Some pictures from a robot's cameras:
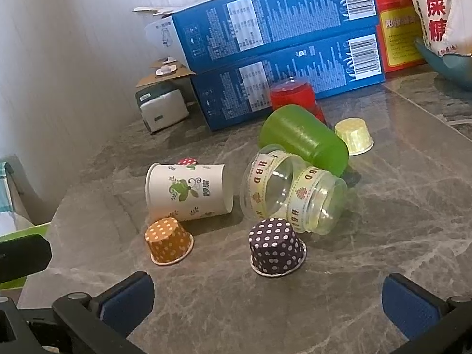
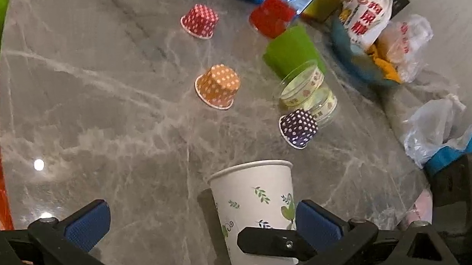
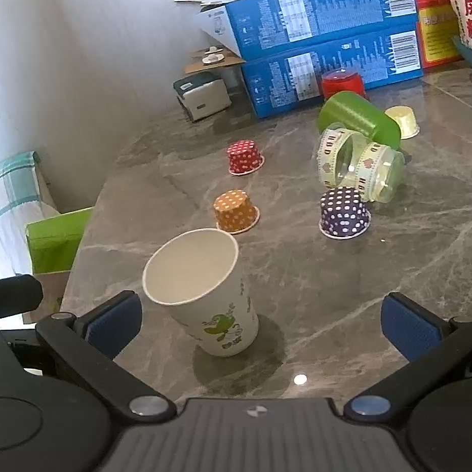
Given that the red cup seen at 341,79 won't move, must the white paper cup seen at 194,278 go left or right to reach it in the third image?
Right
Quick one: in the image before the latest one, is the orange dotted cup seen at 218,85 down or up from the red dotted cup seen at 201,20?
Down
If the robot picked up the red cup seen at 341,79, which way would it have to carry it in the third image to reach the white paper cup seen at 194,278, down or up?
Down
